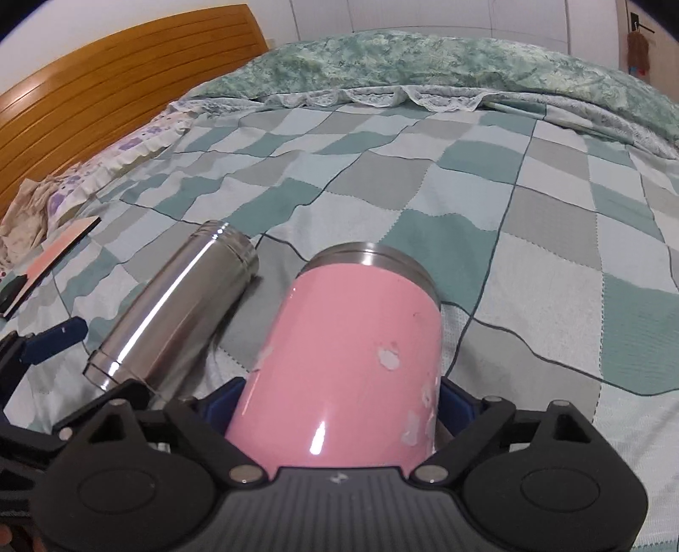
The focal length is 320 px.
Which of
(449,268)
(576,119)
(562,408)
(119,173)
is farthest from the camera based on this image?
(119,173)

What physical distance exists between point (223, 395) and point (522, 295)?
19.2cm

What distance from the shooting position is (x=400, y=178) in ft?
1.075

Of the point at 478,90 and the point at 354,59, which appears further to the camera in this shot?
the point at 354,59

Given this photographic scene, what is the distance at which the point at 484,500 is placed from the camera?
0.150 ft

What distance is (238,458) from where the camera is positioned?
6.2 centimetres

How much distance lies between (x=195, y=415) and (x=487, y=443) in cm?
7.8

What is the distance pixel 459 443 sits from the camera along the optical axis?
0.221 feet

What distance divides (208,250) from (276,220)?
0.112 meters

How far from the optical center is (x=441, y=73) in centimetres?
55.7

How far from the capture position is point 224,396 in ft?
0.374

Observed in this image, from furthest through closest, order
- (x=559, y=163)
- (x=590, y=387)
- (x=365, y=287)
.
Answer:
(x=559, y=163) → (x=590, y=387) → (x=365, y=287)

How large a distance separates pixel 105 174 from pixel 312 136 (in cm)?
62.5

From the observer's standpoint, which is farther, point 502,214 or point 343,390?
point 502,214

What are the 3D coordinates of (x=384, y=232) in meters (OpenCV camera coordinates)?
(0.038, -0.064, 0.268)

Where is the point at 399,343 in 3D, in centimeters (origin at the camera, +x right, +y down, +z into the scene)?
(1.9, 1.2, 10.2)

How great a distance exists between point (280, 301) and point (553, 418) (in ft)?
0.624

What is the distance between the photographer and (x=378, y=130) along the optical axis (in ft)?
1.528

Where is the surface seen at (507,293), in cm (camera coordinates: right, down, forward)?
(11.3, -0.9, 19.4)

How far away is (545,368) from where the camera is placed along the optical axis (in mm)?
154

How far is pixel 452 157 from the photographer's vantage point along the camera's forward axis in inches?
13.68

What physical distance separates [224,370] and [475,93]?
26.84 inches

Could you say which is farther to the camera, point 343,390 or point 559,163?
point 559,163
